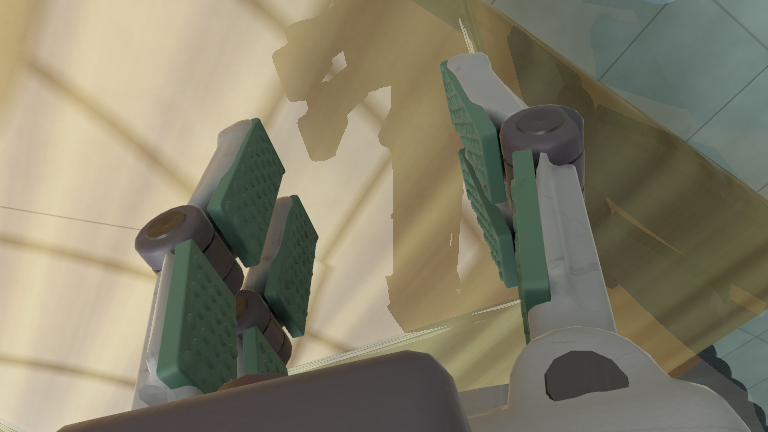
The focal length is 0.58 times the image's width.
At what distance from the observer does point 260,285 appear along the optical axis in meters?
0.13

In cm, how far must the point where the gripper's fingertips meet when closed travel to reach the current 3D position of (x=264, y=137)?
3.6

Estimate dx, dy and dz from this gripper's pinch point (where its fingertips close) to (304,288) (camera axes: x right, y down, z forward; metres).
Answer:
(-0.022, 0.031, 0.005)

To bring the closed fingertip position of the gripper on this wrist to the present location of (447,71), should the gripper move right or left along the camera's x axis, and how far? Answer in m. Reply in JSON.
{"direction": "right", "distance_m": 0.021}

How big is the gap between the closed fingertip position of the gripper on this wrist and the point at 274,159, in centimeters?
3.2

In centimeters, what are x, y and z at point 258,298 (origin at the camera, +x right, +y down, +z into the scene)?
(-3.3, 2.2, 11.8)

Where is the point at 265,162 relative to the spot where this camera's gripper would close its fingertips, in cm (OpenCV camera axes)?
(-3.2, -0.7, -0.4)

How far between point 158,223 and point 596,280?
0.09 metres

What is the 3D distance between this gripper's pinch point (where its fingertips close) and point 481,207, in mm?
33

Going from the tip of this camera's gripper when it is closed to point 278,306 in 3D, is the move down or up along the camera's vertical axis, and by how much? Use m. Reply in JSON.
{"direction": "down", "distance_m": 0.033}

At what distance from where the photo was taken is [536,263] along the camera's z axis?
0.06 metres

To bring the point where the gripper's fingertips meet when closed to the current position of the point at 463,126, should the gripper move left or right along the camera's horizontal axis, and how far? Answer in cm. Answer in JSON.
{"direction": "right", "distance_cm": 2.3}

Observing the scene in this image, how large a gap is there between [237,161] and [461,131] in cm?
5.9

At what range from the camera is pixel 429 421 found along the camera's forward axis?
0.03 m

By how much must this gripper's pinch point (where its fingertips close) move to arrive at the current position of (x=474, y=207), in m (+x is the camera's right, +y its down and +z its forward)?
(0.032, 0.006, 0.010)

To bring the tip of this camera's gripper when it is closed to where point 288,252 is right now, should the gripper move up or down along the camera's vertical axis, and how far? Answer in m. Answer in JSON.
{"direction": "down", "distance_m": 0.020}

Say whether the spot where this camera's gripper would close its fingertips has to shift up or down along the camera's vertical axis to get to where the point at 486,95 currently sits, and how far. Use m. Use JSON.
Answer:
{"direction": "up", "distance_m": 0.019}

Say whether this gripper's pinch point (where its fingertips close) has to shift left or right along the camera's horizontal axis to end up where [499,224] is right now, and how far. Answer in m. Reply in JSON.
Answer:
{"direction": "right", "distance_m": 0.033}

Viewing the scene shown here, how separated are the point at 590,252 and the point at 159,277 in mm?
83

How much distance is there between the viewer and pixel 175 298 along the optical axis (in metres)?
0.08
